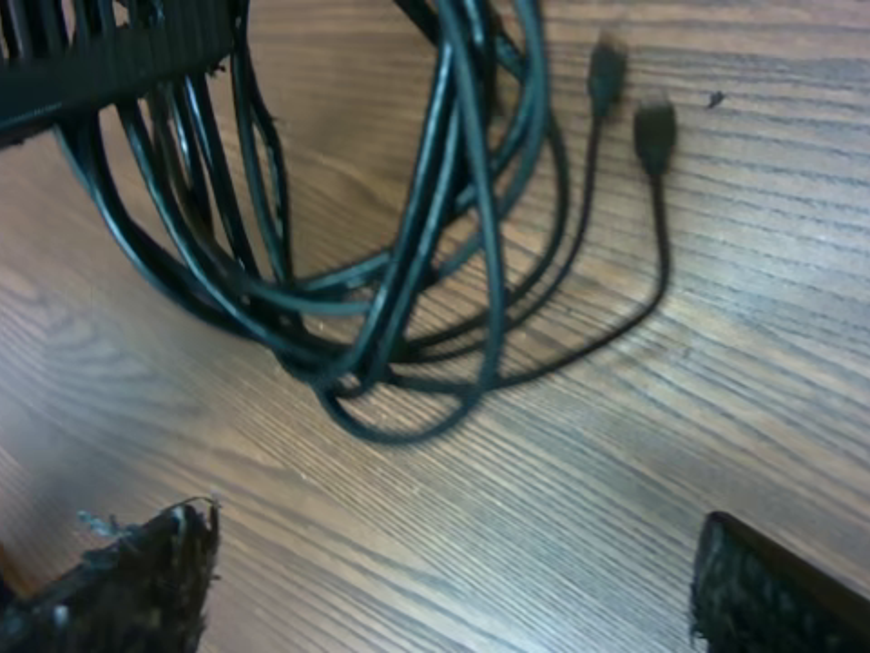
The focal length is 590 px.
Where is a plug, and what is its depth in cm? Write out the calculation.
Position in the image: (655, 124)
Opposite edges: (655, 104), (655, 175)
Apparent span = 175 - 104 = 71 px
True span ≈ 3.0 cm
Depth = focal length × true span / apparent span = 590 × 3.0 / 71 = 24.9 cm
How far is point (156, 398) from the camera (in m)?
0.365
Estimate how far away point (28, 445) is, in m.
0.420
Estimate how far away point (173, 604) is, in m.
0.078
